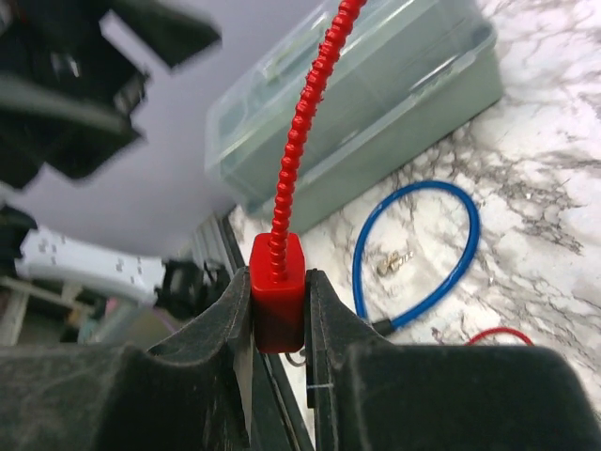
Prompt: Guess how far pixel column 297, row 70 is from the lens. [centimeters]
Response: 50.2 centimeters

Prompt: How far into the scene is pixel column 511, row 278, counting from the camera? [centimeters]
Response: 40.3 centimeters

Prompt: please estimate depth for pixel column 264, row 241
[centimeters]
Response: 13.3 centimeters

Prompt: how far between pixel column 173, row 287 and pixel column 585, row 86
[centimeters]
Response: 63.5 centimeters

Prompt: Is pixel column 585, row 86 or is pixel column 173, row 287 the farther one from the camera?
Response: pixel column 173, row 287

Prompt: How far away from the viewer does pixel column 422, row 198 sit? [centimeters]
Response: 53.1 centimeters

